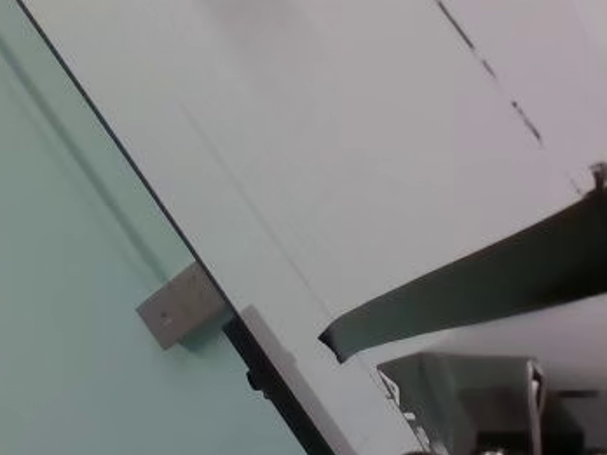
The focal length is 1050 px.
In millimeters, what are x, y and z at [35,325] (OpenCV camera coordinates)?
(-453, 165, 1766)

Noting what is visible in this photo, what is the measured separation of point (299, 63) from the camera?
0.26m

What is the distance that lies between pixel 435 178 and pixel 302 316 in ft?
0.96

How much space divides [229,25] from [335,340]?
0.629ft

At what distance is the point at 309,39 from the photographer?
0.788 ft

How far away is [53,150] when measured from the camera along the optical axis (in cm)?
166.9

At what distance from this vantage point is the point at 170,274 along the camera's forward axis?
63.83 inches

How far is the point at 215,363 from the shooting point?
1638 millimetres

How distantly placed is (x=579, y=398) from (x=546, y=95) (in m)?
0.09

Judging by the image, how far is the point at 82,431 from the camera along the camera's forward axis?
177.8 cm

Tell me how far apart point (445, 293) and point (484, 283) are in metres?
0.03

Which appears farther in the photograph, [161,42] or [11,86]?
[11,86]

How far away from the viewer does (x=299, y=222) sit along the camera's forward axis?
1.241 feet

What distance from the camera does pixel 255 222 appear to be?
0.47 meters

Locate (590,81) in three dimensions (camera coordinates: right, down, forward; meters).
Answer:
(0.039, -0.020, 0.147)

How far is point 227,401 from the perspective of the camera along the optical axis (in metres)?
1.64

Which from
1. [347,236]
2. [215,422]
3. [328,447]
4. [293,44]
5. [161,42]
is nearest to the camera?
[293,44]

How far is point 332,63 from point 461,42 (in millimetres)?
67

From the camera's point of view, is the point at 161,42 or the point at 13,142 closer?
the point at 161,42

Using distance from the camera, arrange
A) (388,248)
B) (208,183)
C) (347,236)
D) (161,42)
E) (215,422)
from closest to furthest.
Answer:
1. (388,248)
2. (347,236)
3. (161,42)
4. (208,183)
5. (215,422)

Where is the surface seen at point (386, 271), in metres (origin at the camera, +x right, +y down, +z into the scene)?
(0.024, 0.013, 0.309)

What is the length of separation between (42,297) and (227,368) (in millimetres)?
355

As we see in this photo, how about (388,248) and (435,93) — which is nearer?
(435,93)
